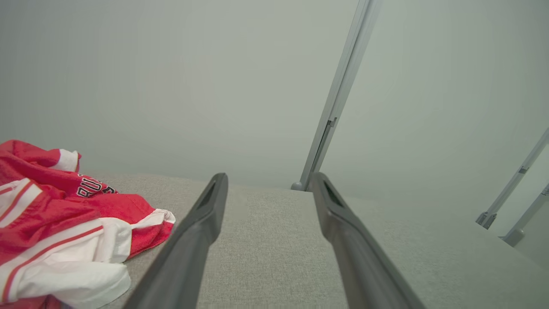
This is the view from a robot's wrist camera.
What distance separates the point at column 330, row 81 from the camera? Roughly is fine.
63 cm
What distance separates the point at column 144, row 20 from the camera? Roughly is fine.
49 cm
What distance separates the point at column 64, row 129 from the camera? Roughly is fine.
55 cm
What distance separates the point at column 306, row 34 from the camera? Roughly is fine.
57 cm
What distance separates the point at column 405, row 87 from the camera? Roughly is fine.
68 cm
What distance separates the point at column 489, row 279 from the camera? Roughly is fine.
32 cm
